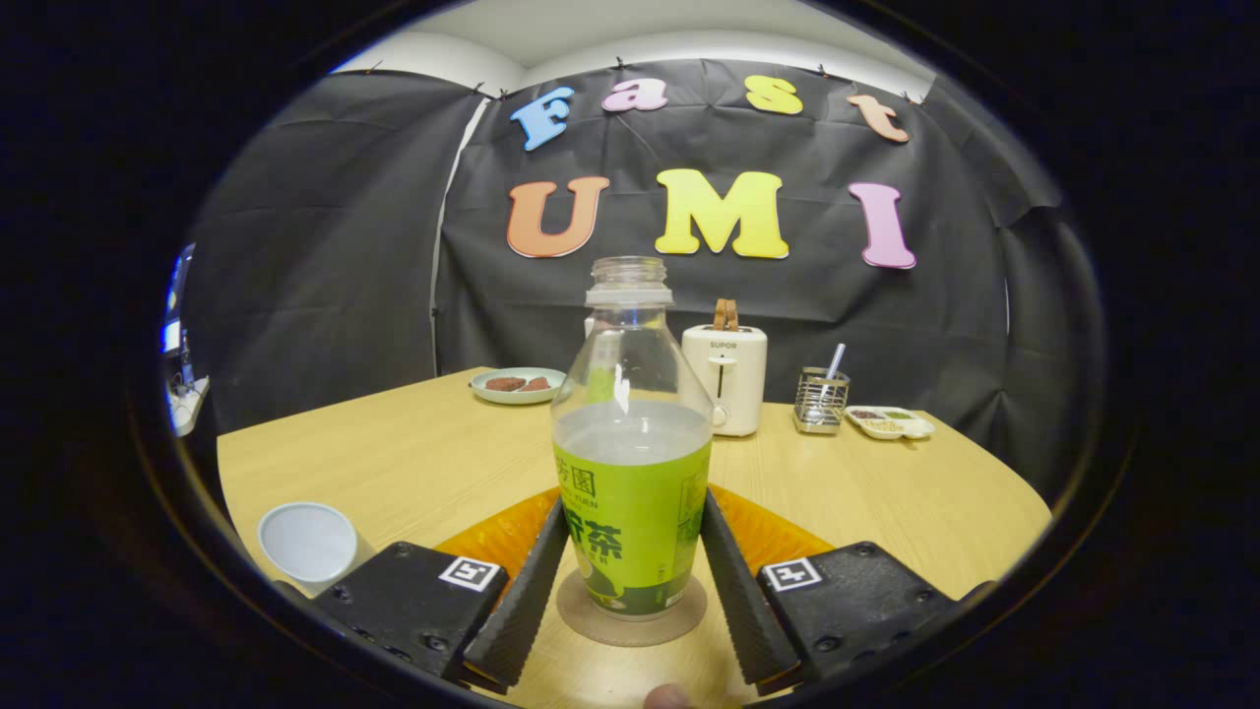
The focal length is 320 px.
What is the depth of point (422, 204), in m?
0.765
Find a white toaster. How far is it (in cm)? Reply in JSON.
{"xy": [724, 353], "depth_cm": 40.7}
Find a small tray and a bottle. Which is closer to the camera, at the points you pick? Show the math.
Small tray: at (868, 415), depth ≈ 43.8 cm
Bottle: at (632, 407), depth ≈ 10.5 cm
Depths: 10.5 < 43.8
Answer: bottle
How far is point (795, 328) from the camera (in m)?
0.641
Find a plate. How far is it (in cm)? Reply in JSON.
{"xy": [505, 397], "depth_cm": 53.4}
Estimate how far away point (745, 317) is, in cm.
67.1
